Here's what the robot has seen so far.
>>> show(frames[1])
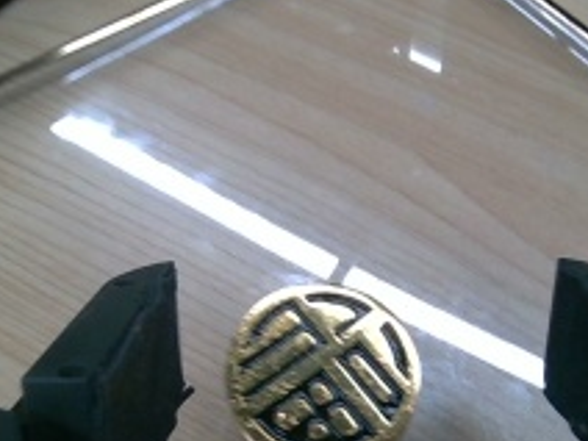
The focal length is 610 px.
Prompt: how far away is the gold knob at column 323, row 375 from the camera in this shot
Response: 10.5cm

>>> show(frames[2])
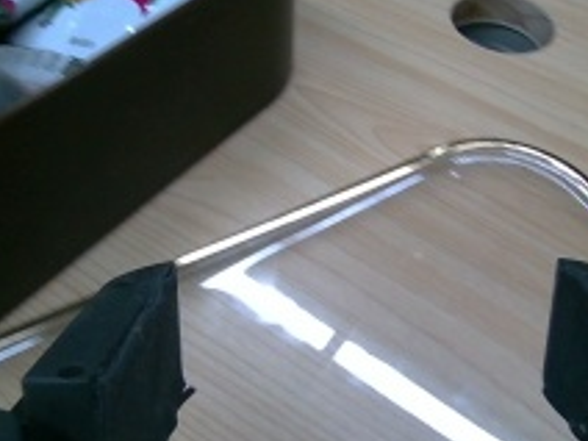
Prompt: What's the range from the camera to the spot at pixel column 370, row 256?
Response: 20.5cm

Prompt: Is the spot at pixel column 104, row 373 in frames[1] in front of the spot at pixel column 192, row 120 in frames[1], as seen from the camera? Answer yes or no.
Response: yes

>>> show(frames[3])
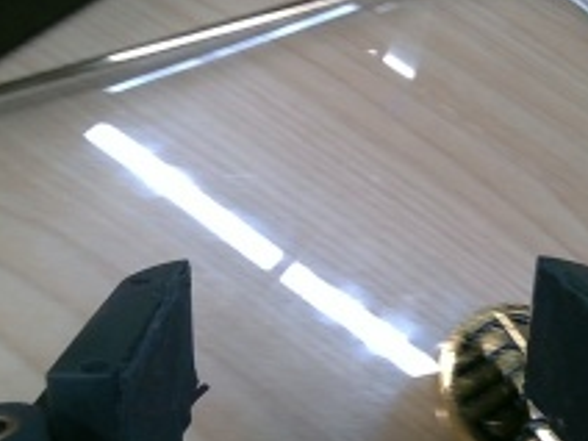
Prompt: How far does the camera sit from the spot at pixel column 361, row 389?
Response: 13.3cm

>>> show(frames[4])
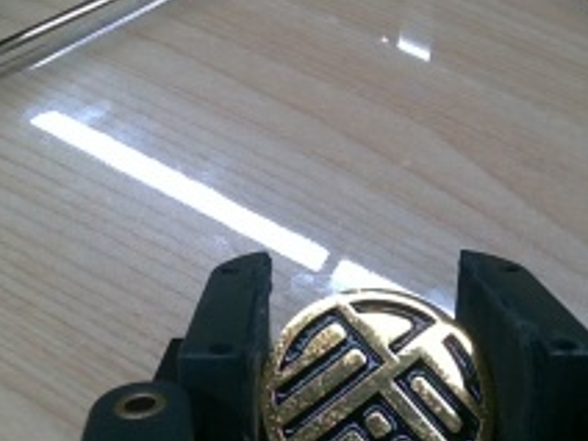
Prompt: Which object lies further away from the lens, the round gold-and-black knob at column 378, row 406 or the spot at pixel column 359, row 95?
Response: the spot at pixel column 359, row 95

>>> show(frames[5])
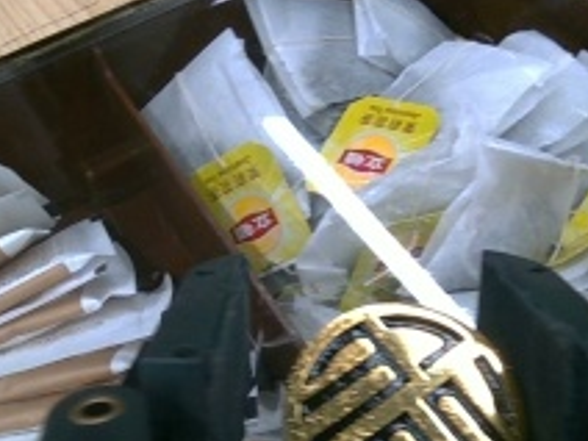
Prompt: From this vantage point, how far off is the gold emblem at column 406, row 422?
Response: 7.1cm

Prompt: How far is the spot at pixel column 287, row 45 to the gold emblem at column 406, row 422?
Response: 12.2cm

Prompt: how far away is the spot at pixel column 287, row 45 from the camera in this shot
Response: 16.9cm

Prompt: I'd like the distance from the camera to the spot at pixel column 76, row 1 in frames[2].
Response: 21.6cm

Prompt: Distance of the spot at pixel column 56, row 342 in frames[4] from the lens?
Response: 11.8cm

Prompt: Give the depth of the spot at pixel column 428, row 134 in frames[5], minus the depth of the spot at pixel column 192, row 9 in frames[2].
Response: -3.8cm

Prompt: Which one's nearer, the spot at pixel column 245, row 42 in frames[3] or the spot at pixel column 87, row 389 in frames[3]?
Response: the spot at pixel column 87, row 389 in frames[3]

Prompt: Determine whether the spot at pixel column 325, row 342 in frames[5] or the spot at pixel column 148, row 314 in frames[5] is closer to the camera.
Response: the spot at pixel column 325, row 342 in frames[5]

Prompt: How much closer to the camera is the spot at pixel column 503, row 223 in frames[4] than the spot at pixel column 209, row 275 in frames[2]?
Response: 6.8cm

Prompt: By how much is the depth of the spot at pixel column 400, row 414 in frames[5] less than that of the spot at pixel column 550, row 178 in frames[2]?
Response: 15.7cm

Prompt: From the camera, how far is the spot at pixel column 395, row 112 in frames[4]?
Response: 14.7cm

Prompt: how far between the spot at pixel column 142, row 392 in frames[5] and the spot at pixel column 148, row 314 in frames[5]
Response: 7.0cm

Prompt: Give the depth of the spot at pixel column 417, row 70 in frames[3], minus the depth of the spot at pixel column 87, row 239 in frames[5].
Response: 2.8cm

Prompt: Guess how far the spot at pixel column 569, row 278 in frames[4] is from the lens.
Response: 12.3cm

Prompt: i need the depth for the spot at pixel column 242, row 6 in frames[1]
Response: 19.4cm

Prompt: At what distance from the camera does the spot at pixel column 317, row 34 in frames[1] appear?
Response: 18.6cm

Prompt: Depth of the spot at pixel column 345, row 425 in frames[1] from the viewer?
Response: 10.1cm

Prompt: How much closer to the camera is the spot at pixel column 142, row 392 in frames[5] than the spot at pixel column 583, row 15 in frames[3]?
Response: 14.2cm

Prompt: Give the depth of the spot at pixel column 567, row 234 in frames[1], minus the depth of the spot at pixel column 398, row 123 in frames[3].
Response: -2.8cm

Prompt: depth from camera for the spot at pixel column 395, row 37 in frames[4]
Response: 16.0cm

